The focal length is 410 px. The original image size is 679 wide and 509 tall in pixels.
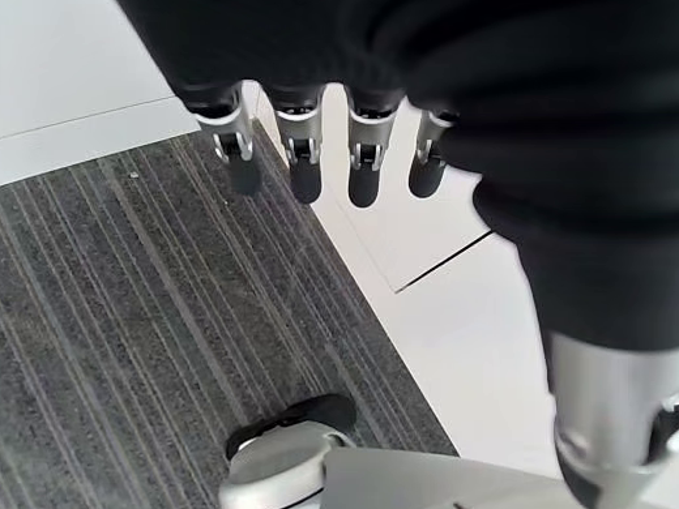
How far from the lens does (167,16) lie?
0.229ft

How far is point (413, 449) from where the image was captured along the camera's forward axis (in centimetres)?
64.8

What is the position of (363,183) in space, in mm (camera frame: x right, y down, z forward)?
(10, -29, 171)

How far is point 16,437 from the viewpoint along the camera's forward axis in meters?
0.535

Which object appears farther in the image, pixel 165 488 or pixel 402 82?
pixel 165 488

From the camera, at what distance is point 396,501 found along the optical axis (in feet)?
0.453

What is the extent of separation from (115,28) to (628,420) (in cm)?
62.8

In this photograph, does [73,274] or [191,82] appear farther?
[73,274]

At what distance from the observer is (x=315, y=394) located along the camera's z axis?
0.643 m

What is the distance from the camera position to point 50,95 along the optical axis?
0.557 m

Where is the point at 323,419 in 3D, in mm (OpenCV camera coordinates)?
(-24, 251, 608)

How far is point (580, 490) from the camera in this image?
0.067m

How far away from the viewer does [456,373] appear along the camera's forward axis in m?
0.566

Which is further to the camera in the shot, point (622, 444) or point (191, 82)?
point (191, 82)

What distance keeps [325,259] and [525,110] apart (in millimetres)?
683

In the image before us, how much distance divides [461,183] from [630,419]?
0.384 m

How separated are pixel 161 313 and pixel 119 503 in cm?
25.4

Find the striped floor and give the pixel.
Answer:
(95, 333)
